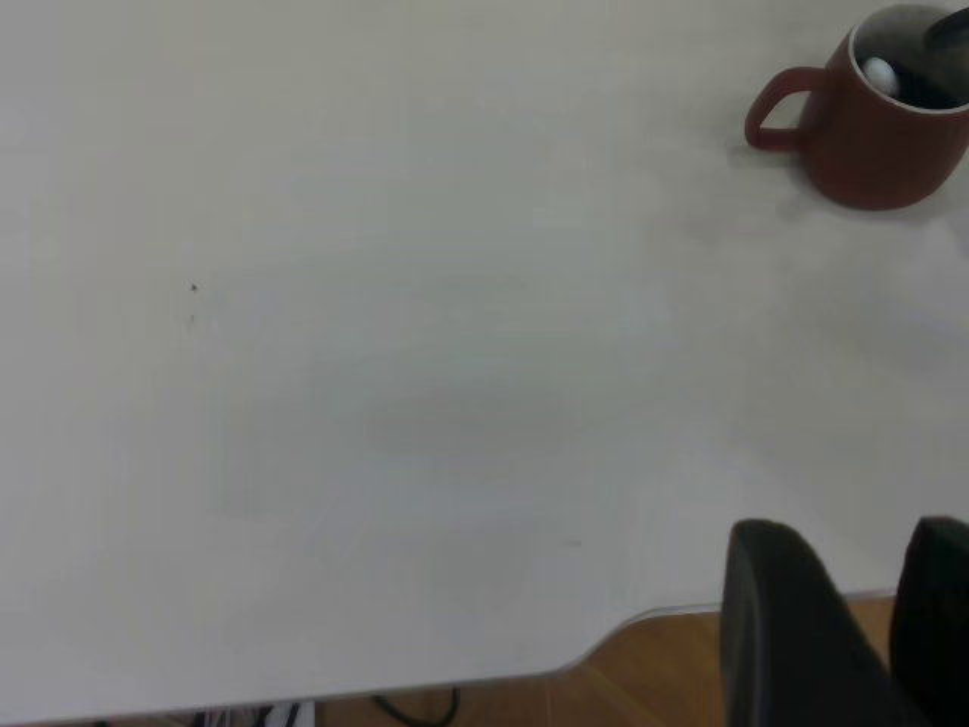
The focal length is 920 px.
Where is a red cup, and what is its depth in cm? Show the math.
Position in the image: (875, 152)
Edge pixels: (834, 54), (924, 196)
Apparent span = √((924 - 834)² + (196 - 54)²) = 168 px
True span ≈ 9.8 cm
Distance from the camera = focal length × true span / apparent span = 920 × 9.8 / 168 = 53.7 cm
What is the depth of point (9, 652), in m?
0.45
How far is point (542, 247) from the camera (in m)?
0.55
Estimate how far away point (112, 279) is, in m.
0.54
